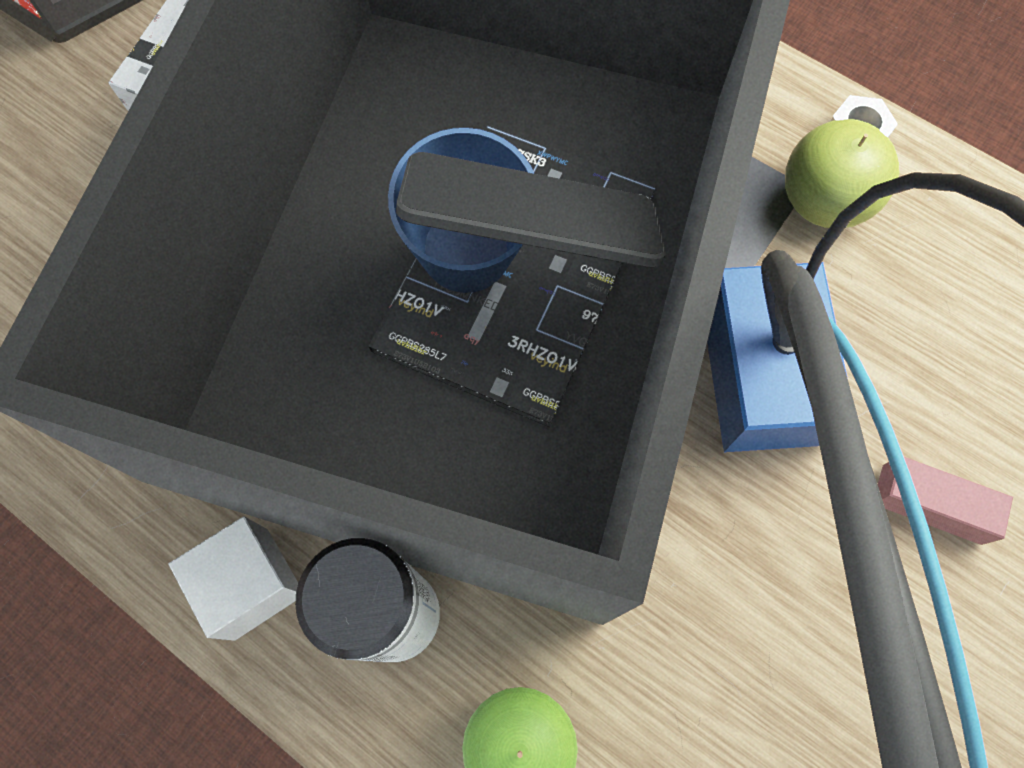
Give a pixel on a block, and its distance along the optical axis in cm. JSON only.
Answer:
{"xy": [951, 502], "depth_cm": 48.2}

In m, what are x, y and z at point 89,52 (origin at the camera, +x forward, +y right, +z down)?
(0.629, -0.323, -0.254)

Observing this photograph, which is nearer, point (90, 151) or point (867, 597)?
point (867, 597)

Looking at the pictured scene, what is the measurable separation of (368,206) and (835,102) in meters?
0.35

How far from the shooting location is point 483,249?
0.55m

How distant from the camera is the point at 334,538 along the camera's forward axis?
0.48 meters

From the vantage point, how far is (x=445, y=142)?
480 mm

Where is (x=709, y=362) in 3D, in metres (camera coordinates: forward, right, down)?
(0.541, 0.130, -0.014)

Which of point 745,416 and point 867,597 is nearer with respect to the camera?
point 867,597

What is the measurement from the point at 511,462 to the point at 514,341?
0.258 ft

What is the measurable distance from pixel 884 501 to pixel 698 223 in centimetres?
21.0

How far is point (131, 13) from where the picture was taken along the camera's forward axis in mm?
641

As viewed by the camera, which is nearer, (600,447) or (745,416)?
(745,416)

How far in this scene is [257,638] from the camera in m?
0.49

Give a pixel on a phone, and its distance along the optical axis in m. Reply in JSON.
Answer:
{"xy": [530, 209], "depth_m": 0.432}

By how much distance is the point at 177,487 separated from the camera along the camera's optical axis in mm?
477

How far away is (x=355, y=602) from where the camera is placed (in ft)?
1.19

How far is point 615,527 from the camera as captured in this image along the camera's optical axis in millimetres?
411

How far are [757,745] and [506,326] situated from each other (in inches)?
11.41
